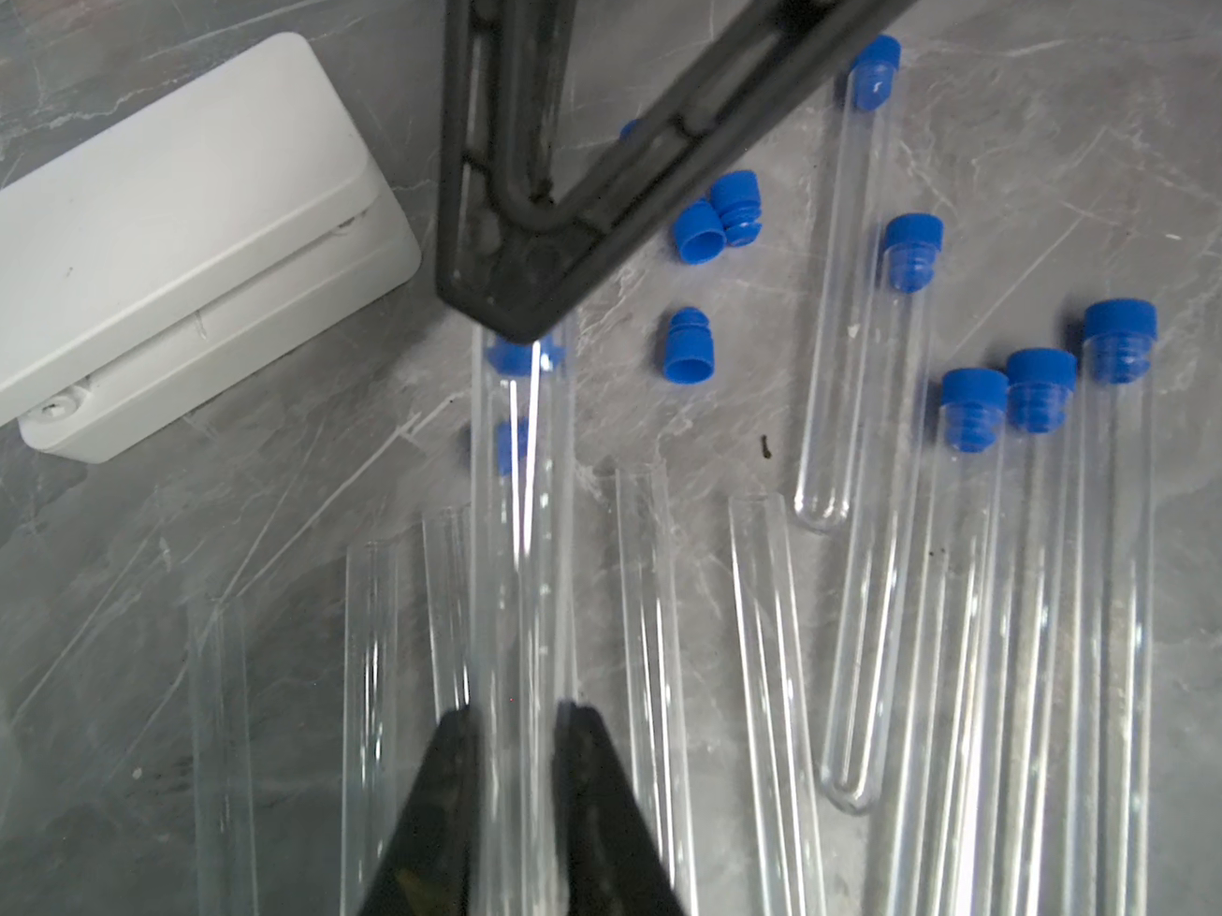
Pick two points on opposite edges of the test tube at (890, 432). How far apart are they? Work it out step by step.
Physical span ≈ 16.1 cm
Edges: (847, 811), (915, 213)
Apparent span = sqrt((915 - 847)^2 + (811 - 213)^2) = 602 px
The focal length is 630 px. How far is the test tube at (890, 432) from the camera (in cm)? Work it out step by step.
Distance from the camera = focal length * physical span / apparent span = 630 * 16.1 / 602 = 16.8 cm
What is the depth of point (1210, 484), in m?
0.17
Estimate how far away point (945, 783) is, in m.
0.16
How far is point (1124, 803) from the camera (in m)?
0.15
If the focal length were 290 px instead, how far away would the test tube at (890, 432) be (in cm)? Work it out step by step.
Distance from the camera = focal length * physical span / apparent span = 290 * 16.1 / 602 = 7.8 cm
